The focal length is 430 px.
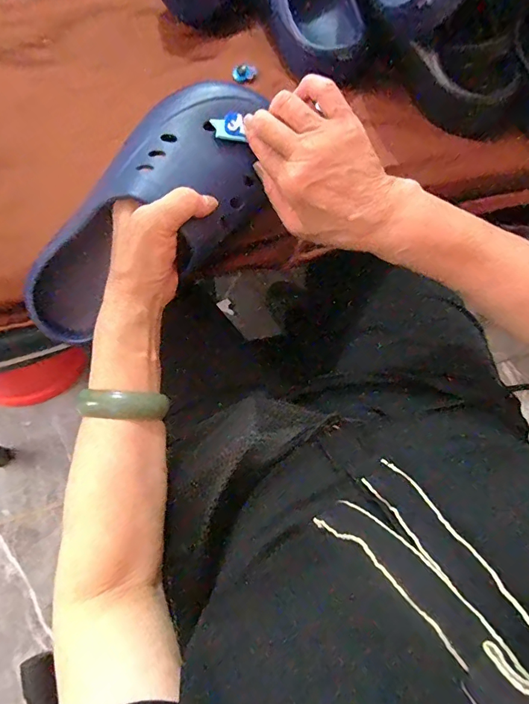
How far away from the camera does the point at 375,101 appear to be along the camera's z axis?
44.3 centimetres

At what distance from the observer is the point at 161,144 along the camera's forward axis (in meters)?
0.320

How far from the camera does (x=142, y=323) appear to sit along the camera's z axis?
12.22 inches

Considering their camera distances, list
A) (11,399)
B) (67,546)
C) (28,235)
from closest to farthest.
(67,546)
(28,235)
(11,399)

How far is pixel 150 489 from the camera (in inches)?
12.09

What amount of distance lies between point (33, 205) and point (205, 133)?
19.9cm

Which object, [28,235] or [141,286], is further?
[28,235]

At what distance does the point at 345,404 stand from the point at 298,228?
15.7 centimetres

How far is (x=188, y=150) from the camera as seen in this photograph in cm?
32.5

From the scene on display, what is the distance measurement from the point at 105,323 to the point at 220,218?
120 millimetres

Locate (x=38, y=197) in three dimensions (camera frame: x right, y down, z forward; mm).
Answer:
(-220, -151, 416)

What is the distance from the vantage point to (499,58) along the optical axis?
1.317 feet

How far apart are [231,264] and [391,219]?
0.160 m

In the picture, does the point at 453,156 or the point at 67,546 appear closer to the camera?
the point at 67,546

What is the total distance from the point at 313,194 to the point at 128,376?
18.2cm

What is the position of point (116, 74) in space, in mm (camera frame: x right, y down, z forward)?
(-155, -291, 448)

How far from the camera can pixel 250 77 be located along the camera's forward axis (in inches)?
17.79

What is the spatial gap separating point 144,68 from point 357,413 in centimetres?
41.9

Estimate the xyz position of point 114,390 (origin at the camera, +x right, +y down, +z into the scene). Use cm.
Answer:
(-10.7, 2.7, 30.5)

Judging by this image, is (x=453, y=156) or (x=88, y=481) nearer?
(x=88, y=481)

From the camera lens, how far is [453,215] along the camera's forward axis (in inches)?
12.25

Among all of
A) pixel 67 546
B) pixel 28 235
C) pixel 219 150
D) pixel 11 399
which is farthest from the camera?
pixel 11 399

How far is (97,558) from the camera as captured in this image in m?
0.268
